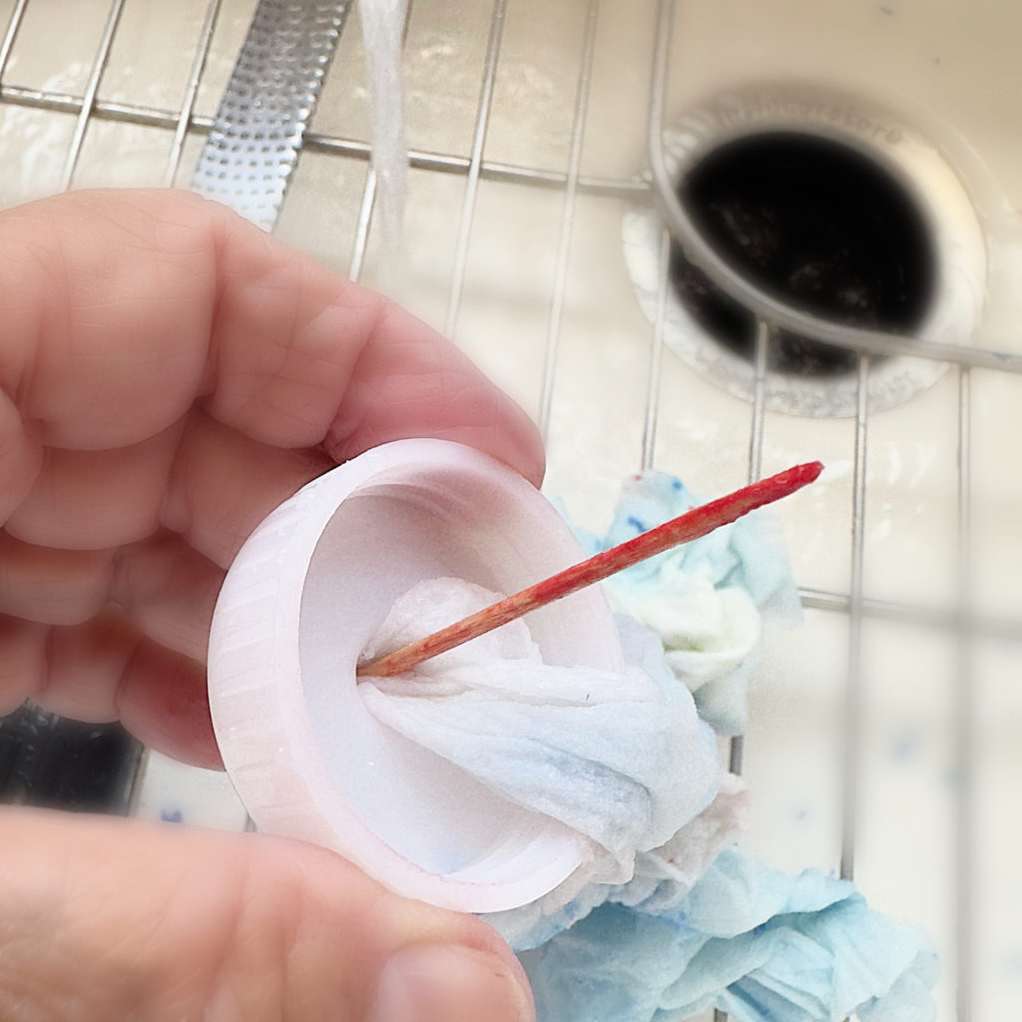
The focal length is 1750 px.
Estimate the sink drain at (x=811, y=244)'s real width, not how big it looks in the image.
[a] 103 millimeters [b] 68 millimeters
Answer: a
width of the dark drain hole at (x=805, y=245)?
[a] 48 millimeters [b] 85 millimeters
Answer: b
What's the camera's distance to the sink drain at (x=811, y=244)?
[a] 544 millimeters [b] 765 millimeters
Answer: a
